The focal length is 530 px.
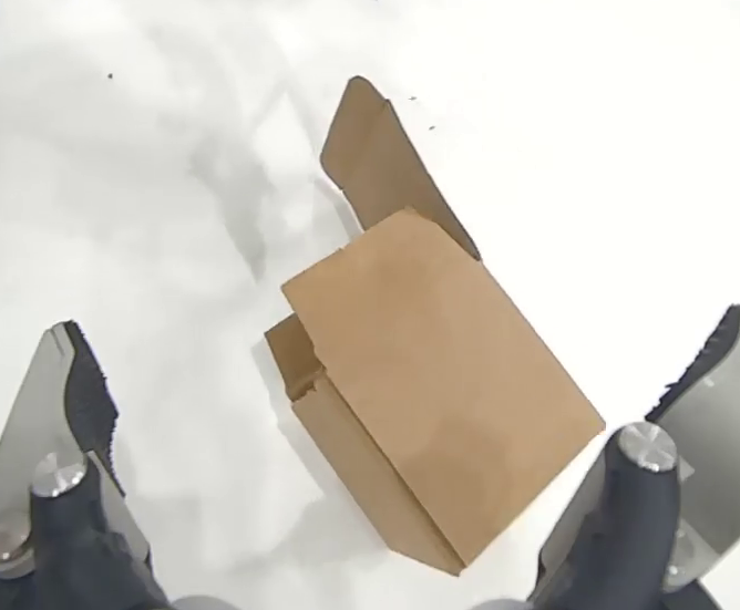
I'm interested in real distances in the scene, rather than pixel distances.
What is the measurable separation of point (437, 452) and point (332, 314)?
60 millimetres

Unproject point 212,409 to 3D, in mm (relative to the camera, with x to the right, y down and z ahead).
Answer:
(-76, 48, 247)

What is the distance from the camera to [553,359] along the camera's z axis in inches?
8.11

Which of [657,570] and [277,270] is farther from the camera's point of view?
[277,270]

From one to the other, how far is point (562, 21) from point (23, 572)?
0.444m

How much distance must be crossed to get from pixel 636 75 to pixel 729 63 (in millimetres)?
110

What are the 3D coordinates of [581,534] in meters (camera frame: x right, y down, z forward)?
(0.029, 0.033, 0.075)

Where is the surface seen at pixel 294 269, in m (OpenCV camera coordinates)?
(-0.043, -0.019, 0.277)

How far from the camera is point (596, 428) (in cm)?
20.3

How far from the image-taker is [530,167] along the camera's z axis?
336 mm

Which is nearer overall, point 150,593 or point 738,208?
point 150,593

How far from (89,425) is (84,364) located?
0.040 feet

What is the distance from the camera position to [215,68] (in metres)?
0.302

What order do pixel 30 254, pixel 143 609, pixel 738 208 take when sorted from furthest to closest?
1. pixel 738 208
2. pixel 30 254
3. pixel 143 609

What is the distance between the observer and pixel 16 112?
0.872 ft

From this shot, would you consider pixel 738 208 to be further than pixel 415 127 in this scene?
Yes

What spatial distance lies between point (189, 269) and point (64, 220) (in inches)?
2.54

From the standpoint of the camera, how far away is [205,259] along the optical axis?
26.7cm

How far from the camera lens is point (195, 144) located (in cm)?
28.5

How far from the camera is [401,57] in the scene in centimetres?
33.8

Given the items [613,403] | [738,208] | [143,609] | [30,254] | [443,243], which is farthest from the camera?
[738,208]

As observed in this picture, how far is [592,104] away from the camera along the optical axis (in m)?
0.367

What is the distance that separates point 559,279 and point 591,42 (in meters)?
0.205
